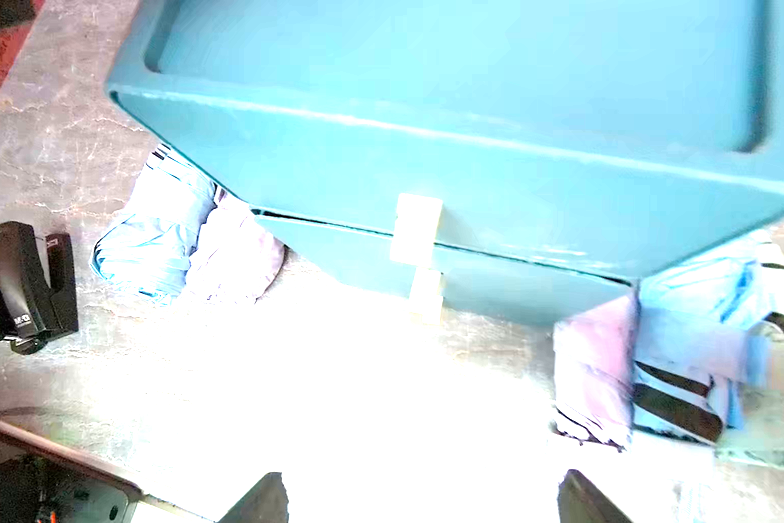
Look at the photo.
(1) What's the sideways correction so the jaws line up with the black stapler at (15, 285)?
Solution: 360 mm to the left
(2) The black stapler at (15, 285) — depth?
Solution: approximately 303 mm
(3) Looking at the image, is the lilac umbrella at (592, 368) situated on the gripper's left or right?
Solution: right
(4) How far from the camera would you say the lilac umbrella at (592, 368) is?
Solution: approximately 247 mm
